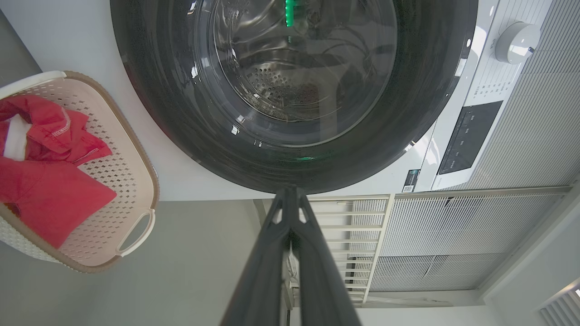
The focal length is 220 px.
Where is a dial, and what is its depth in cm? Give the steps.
Location: (516, 36)
Edge pixels: (510, 63), (523, 22)
Size in the image = sqrt((523 - 510)^2 + (63 - 22)^2) = 43 px
Actual size ≈ 5.8 cm
Distance = focal length * actual size / size in the image = 220 * 5.8 / 43 = 29.7 cm
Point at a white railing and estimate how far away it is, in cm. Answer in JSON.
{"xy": [344, 222], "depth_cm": 181.8}
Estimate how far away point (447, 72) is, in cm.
29.4
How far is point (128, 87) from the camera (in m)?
0.385
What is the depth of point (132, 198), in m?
0.475
